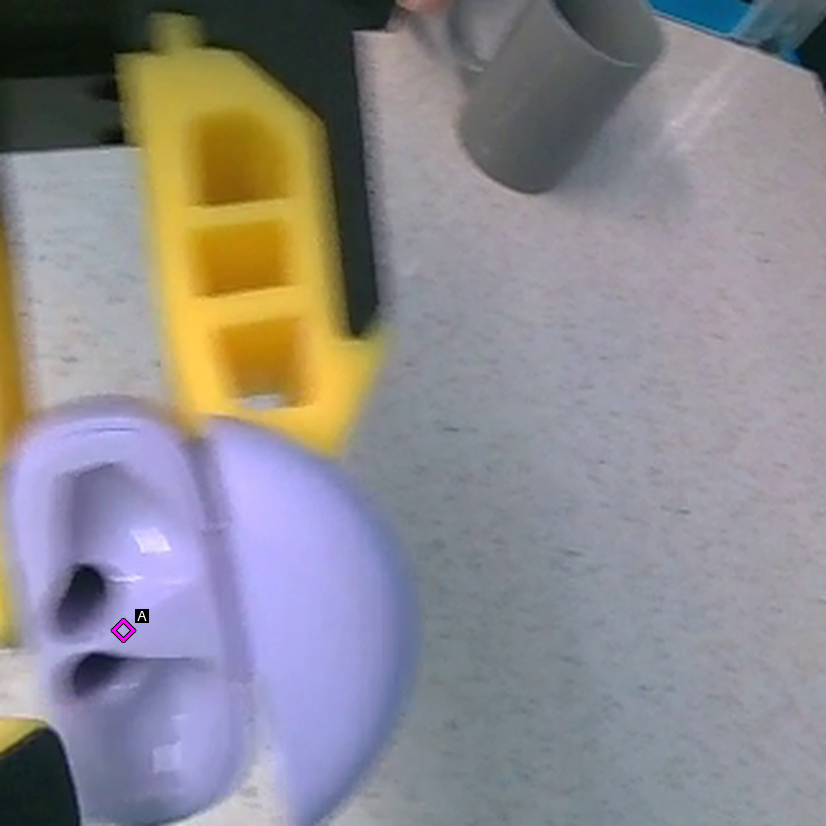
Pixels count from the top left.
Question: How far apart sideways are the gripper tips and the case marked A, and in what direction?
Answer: 4 centimetres to the left.

